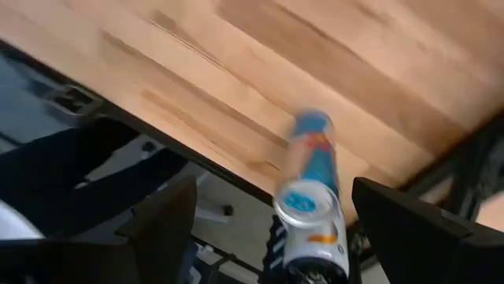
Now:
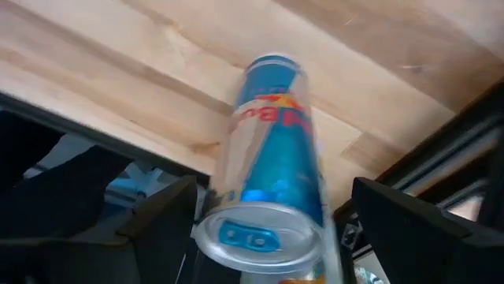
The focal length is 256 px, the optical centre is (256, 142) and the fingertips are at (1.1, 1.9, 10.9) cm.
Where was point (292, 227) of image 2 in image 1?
[323, 197]
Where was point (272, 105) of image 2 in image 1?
[313, 139]
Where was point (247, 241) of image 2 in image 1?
[299, 204]
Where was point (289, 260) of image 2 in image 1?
[319, 217]
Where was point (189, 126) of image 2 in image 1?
[250, 149]
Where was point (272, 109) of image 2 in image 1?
[313, 141]
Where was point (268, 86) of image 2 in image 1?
[312, 129]
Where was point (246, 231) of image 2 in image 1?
[301, 197]
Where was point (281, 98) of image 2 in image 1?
[318, 135]
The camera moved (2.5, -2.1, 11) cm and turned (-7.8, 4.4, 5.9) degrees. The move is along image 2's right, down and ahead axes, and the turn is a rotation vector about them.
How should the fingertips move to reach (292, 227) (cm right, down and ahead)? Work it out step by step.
Match in image 1: (323, 197)
Lens distortion: small
With the camera's turn undone = (323, 197) rotated by (7.8, -4.4, -5.9) degrees = (305, 155)
Parallax in y = 155 - 227 = -72 px
Pixels from centre = 155 - 142 = 13 px
Depth = (focal length * move down - pixels from centre * move ahead) / parallax = (256 * (-2.1) - 13 * 11) / (-72) = (-537.6 - 143) / (-72) = -680.6 / (-72) = 9.5 cm
Right of the camera = (x - centre x) * depth / focal length = (292 - 256) * 9.5 / 256 = 1.3 cm
Down from the camera = (y - centre y) * depth / focal length = (227 - 142) * 9.5 / 256 = 3.2 cm
Offset = (right, down, depth) - fingertips = (1.3, 3.2, 9.5) - (1.1, 1.9, 10.9) = (0.2, 1.3, -1.4) cm
Between the fingers? yes
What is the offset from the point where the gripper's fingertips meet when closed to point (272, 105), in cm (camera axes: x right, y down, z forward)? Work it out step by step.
Match in image 1: (313, 139)
Lens distortion: small, but the point shifts too little to triangulate reliably
Depth by eye ≈ 13.5 cm
Right of the camera = (x - centre x) * depth / focal length = (272 - 256) * 13.5 / 256 = 0.8 cm
Down from the camera = (y - centre y) * depth / focal length = (105 - 142) * 13.5 / 256 = -2.0 cm
Offset = (right, down, depth) - fingertips = (0.8, -2.0, 13.5) - (1.1, 1.9, 10.9) = (-0.3, -3.9, 2.6) cm
Between the fingers? no
